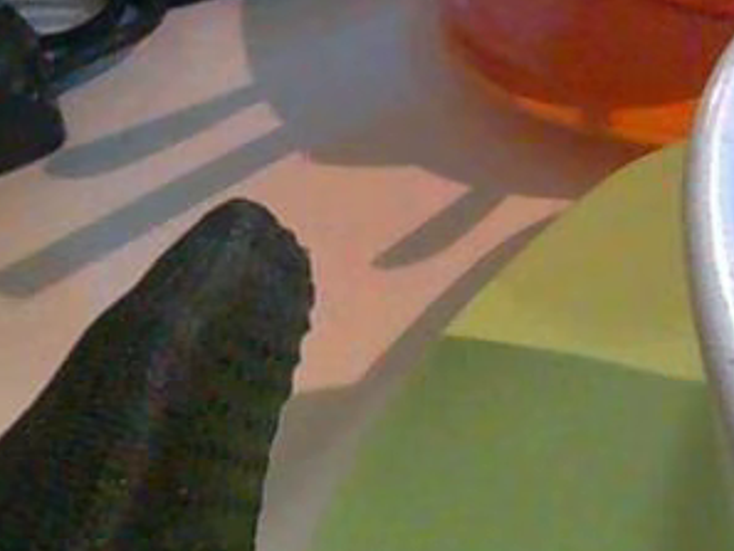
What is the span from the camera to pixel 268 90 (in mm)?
335

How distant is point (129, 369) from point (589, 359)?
0.143m

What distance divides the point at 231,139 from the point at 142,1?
9.1 cm

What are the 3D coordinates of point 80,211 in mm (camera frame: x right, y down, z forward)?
(-87, -20, 317)

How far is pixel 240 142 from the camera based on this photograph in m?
0.320

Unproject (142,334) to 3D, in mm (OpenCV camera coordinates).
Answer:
(-17, 4, 80)

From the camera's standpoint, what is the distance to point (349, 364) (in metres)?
0.244

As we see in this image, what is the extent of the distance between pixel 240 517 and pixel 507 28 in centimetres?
24.1

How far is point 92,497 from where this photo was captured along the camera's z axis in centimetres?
6.8

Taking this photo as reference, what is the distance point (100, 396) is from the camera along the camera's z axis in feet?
0.244

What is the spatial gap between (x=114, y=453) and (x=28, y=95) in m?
0.284

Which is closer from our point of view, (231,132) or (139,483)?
(139,483)

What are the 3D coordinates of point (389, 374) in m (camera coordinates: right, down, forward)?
(0.005, 0.023, 0.237)

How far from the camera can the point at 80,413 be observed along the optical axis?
7.3cm

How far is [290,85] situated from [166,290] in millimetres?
256

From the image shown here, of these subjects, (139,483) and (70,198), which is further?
(70,198)

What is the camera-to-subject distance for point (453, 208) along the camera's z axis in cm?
27.3

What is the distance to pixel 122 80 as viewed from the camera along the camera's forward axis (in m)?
0.361

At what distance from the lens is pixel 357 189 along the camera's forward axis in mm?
290

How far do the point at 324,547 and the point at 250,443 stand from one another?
10.0 centimetres
